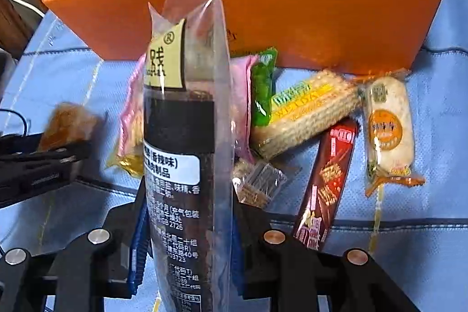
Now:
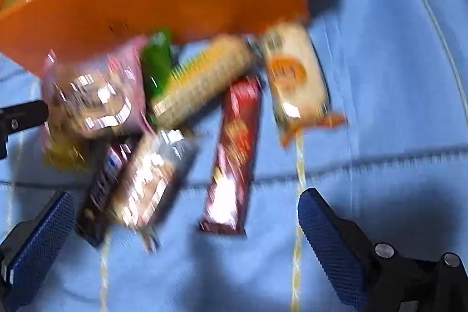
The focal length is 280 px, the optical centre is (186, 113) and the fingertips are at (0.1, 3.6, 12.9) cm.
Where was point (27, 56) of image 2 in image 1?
[99, 40]
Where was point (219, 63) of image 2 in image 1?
[330, 104]
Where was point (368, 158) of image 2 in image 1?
[431, 220]
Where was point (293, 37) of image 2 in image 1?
[395, 92]
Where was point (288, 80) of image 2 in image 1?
[387, 136]
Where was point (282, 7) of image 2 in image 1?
[390, 58]
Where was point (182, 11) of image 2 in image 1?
[296, 37]
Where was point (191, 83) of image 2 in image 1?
[300, 120]
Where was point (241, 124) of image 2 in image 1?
[336, 168]
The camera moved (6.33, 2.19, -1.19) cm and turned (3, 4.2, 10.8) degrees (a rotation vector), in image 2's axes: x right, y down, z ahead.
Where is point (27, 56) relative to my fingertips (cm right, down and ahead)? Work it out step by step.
Match in image 1: (99, 40)
Lens distortion: too large to triangulate
Estimated depth ≈ 28.5 cm
Right of the camera ≈ -18.6 cm
Down from the camera ≈ -6.6 cm
From the fingertips = (right, down, depth) − fingertips = (-18.6, -6.6, 28.5) − (0.1, 3.6, 12.9) = (-18.7, -10.2, 15.6) cm
Between the fingers? no
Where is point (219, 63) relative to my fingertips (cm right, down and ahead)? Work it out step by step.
Match in image 1: (330, 104)
Lens distortion: too large to triangulate
Estimated depth ≈ 20.0 cm
Right of the camera = (x − centre x) × depth ÷ focal length = (219 − 186) × 20.0 ÷ 280 = 2.4 cm
Down from the camera = (y − centre y) × depth ÷ focal length = (63 − 113) × 20.0 ÷ 280 = -3.6 cm
From the fingertips = (right, down, depth) − fingertips = (2.4, -3.6, 20.0) − (0.1, 3.6, 12.9) = (2.3, -7.2, 7.1) cm
Between the fingers? no
